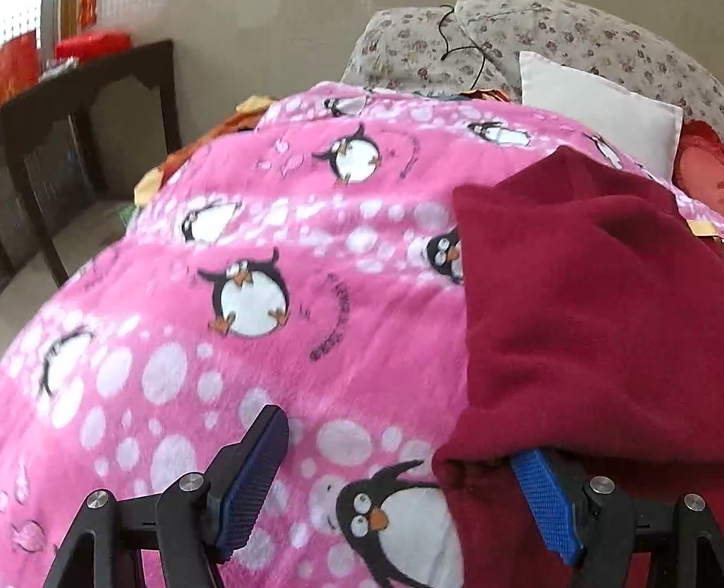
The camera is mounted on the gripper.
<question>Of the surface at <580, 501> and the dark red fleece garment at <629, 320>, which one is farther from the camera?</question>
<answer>the dark red fleece garment at <629, 320></answer>
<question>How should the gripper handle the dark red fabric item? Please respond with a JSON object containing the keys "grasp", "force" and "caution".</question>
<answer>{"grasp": "pinch a folded edge between the jaws", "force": "gentle but firm enough to prevent slipping", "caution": "avoid catching the fabric underneath"}</answer>
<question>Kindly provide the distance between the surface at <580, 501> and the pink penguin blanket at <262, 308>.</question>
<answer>roughly 130 mm</answer>
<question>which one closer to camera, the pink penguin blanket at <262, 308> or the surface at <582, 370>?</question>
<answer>the surface at <582, 370></answer>
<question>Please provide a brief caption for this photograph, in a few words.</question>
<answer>Dark red fabric on a pink penguin blanket</answer>
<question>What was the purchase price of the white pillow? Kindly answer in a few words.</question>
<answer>The photo cannot show its price.</answer>
